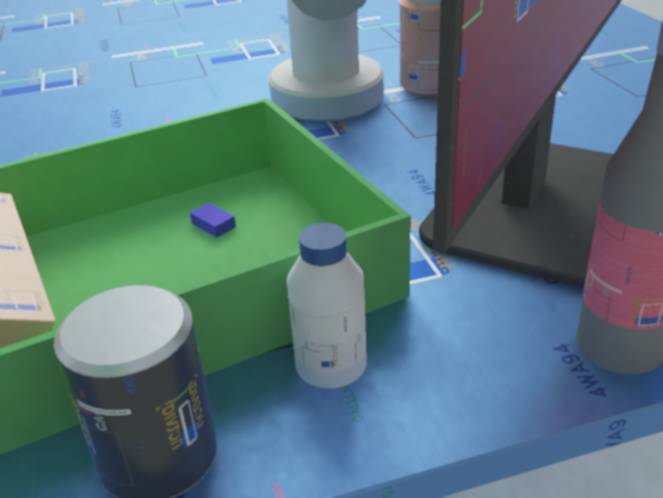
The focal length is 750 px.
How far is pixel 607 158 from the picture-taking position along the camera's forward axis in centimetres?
73.6

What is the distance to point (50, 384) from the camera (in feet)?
1.537

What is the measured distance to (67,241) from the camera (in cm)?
67.4

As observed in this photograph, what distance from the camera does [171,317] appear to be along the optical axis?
1.335 ft

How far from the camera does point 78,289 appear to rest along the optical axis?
0.612 metres

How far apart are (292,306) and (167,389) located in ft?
0.377

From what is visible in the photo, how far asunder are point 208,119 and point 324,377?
0.317 meters

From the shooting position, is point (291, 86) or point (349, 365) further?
point (291, 86)

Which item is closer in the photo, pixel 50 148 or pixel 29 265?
pixel 29 265

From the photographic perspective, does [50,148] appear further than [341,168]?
Yes

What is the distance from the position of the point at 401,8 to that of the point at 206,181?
31.9 cm

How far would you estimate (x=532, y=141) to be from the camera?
63.0cm

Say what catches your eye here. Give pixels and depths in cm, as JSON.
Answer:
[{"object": "can", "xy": [139, 390], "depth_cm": 38.7}, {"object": "bottle", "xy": [326, 308], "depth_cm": 47.1}, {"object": "monitor", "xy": [491, 120], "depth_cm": 45.2}, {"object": "block", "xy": [212, 220], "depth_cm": 66.7}]

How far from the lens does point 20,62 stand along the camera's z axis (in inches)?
42.45

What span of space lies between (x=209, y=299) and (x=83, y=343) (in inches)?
4.54

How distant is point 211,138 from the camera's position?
0.725 metres

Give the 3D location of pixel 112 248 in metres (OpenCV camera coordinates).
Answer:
(-0.194, 0.000, 0.661)

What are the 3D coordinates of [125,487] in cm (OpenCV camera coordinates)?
(-11.8, 13.7, 42.9)
